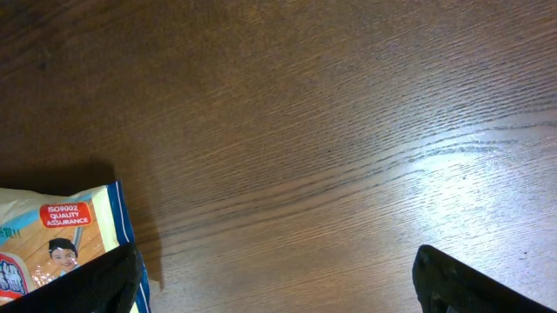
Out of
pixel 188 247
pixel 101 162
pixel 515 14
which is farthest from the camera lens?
pixel 188 247

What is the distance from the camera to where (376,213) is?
0.716ft

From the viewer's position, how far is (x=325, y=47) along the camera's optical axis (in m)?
0.17

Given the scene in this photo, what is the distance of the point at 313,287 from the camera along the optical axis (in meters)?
0.25

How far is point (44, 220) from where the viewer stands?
0.19 meters

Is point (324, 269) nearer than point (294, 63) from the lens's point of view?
No

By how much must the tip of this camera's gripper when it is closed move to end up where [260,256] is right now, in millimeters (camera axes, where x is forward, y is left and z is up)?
(142, 13, -50)

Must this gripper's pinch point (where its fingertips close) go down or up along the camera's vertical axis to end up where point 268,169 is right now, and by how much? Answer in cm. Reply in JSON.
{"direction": "up", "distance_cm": 2.4}

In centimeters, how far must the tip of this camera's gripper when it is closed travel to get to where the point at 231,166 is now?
11.8

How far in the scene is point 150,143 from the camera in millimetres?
201

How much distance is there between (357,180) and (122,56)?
0.589 feet

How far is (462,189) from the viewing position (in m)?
0.21

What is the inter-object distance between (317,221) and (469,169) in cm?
11.7

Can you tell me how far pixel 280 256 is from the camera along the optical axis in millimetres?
236

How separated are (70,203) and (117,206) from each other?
0.095 feet

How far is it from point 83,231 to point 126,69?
0.382 feet

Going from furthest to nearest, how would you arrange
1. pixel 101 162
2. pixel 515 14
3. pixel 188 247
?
pixel 188 247, pixel 101 162, pixel 515 14

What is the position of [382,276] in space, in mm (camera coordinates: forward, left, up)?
(243, -92, -104)

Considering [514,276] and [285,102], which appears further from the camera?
[514,276]

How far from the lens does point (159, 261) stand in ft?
0.79

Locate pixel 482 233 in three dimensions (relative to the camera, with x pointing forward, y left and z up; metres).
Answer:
(0.224, -0.165, -0.062)

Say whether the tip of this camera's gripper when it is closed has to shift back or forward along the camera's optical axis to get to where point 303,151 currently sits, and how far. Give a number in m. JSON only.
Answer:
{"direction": "forward", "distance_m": 0.105}

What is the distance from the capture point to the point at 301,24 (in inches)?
6.66

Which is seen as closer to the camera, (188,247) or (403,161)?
(403,161)

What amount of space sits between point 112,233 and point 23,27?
0.14 m

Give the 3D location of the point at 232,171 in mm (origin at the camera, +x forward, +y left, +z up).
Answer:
(207, 32, -12)

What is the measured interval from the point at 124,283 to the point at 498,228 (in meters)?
0.26
